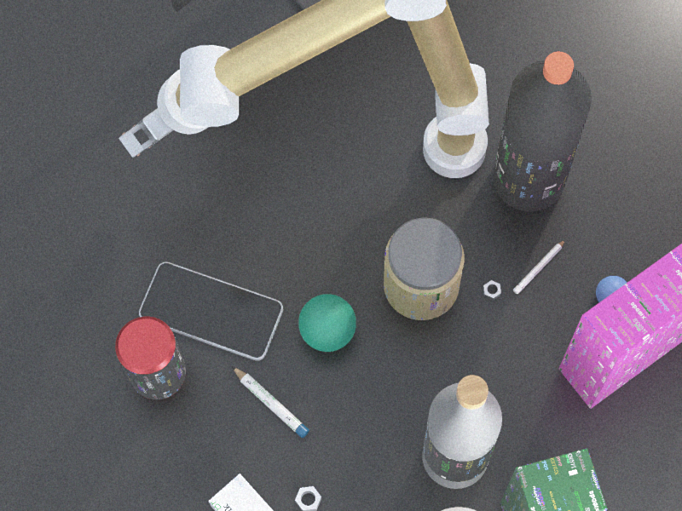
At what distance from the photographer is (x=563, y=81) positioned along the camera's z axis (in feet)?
5.451

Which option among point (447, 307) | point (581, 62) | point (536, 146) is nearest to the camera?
point (536, 146)

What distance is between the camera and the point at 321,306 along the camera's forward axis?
6.009 feet

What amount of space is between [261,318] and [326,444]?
16.8cm

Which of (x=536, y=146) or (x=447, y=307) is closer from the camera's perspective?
(x=536, y=146)

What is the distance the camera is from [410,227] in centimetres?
180.0

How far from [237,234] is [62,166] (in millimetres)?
233

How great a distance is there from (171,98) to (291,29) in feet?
0.589

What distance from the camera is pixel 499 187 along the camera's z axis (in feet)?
6.318

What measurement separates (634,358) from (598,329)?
94 mm

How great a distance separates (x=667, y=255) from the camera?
5.535 ft

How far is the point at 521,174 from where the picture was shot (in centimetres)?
183.7

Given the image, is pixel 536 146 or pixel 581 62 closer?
pixel 536 146

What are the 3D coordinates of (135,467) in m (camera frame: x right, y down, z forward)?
(-0.235, 0.243, 1.838)

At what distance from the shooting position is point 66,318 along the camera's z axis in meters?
1.898

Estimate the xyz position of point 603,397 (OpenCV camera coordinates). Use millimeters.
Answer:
(300, 162, 1838)

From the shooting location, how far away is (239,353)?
1.873 metres
